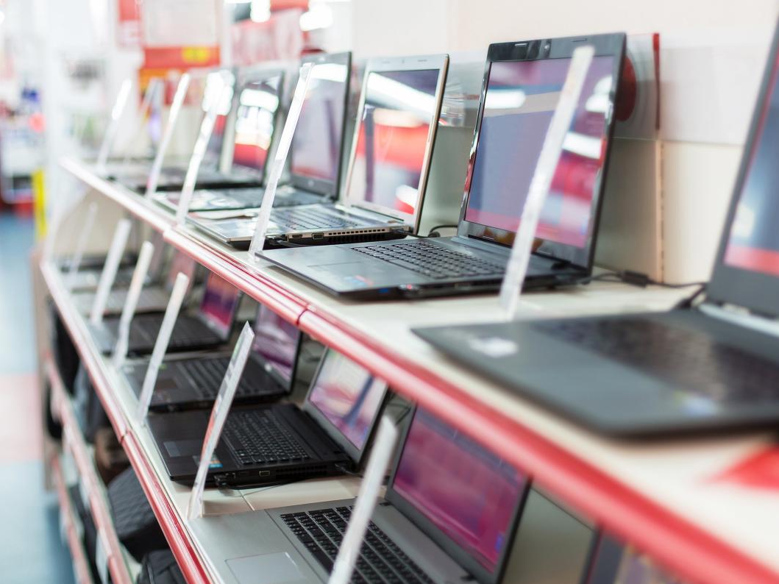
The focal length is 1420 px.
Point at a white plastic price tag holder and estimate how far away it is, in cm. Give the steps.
Position in the image: (542, 180)
Endpoints: (506, 315), (584, 46)
Size in pixels = √((584 - 506)² + (315 - 46)²) = 280 px
Physical size ≈ 25.9 cm
Depth = focal length · physical size / size in pixels = 1420 · 25.9 / 280 = 131.3 cm
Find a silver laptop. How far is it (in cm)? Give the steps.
Position in the image: (370, 165)
Endpoints: (284, 245), (448, 59)
Size in pixels = √((448 - 284)² + (245 - 59)²) = 248 px
Physical size ≈ 32.7 cm
Depth = focal length · physical size / size in pixels = 1420 · 32.7 / 248 = 187.2 cm
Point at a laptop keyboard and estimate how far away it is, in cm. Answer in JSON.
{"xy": [693, 360], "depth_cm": 114.2}
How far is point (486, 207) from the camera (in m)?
1.642
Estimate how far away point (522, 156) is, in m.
1.585
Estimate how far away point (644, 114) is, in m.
1.505
